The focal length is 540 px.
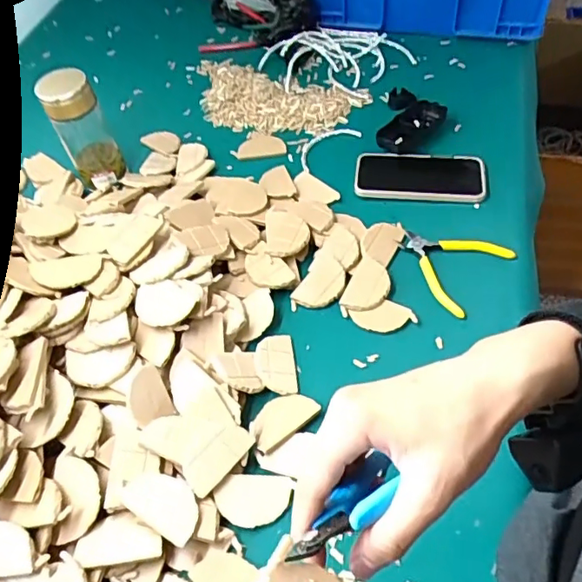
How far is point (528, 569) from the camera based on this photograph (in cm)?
33.0

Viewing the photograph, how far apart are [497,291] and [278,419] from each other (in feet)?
0.940

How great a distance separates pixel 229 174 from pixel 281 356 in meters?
0.315

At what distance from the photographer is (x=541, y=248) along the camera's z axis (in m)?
1.234

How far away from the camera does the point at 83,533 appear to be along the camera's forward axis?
0.449 m

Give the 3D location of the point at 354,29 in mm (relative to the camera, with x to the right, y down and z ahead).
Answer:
(107, -440, 906)

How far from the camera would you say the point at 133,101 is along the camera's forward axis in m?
0.875

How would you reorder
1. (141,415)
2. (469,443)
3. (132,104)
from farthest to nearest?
1. (132,104)
2. (141,415)
3. (469,443)

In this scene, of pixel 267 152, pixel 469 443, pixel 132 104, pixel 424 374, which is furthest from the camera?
pixel 132 104

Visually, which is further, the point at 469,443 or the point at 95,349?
the point at 95,349

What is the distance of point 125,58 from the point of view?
959 millimetres

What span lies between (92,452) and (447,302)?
1.275 feet

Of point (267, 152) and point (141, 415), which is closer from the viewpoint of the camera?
point (141, 415)

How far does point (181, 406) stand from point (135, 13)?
2.801 feet

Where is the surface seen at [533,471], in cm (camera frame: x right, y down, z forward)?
(13.0, 9.6, 28.8)

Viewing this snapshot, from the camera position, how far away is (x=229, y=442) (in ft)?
1.597

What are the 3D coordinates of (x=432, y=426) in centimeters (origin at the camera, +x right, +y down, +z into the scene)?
(6.3, 6.1, 24.2)

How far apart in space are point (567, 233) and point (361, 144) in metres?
0.692

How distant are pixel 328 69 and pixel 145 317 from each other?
53.7cm

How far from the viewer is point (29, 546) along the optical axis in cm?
42.8

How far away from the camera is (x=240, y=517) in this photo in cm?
47.4

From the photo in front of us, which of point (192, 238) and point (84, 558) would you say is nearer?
point (84, 558)

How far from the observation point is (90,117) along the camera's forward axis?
67.9cm
